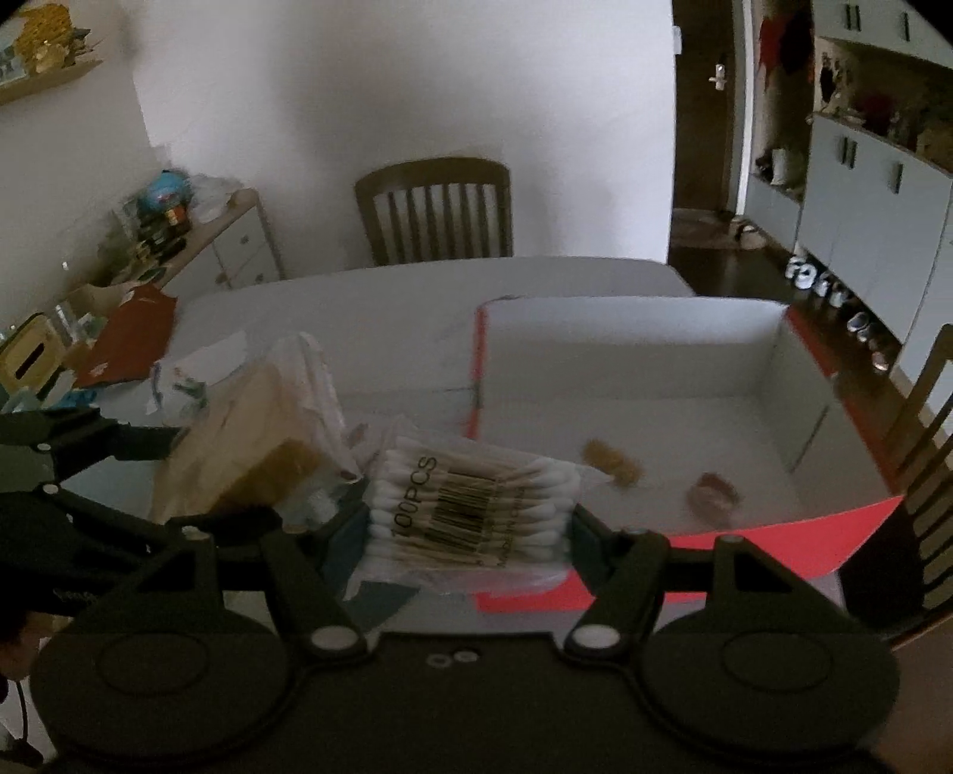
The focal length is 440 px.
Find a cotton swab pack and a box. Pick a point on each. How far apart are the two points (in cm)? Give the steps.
Cotton swab pack: at (471, 506), depth ≈ 13.5 cm
Box: at (626, 358), depth ≈ 36.7 cm
Difference across the image ≈ 15.5 cm
Depth difference = 36.7 − 13.5 = 23.2 cm
Distance = √(difference across the image² + depth difference²) = √(15.5² + 23.2²) = 27.9 cm
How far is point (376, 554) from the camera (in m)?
0.13
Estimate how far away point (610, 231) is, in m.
1.26
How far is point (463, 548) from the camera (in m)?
0.13
